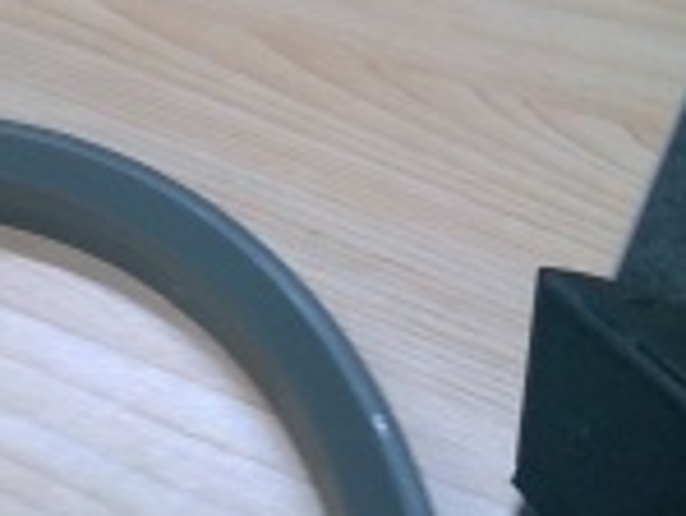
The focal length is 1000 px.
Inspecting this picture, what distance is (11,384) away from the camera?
0.637 ft

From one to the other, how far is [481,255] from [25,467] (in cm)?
10.4

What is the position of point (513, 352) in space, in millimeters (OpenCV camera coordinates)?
(32, 19, 204)

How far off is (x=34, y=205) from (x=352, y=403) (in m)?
0.088

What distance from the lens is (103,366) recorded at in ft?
0.651

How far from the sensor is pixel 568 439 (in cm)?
9.9

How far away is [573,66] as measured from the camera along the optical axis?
10.26 inches

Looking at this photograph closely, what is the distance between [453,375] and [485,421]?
11mm

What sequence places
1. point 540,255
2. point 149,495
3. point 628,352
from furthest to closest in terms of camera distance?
point 540,255, point 149,495, point 628,352

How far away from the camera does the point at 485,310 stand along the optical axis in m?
0.211

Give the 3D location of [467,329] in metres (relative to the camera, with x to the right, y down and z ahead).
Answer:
(0.024, 0.014, 0.208)

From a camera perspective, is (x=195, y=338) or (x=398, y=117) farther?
(x=398, y=117)

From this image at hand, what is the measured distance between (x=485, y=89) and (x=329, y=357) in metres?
0.102

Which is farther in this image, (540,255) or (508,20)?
(508,20)

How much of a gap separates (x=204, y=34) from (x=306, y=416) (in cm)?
13.0

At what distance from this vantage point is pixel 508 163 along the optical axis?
0.239 m

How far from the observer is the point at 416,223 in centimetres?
22.6

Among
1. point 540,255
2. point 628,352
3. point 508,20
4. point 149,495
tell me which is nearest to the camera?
point 628,352

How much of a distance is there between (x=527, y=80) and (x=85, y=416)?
0.450 ft

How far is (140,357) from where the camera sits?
0.200m

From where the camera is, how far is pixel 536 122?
0.247 m

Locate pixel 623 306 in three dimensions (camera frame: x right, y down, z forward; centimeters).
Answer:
(2.5, 0.5, 9.8)

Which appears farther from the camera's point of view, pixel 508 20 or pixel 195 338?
pixel 508 20
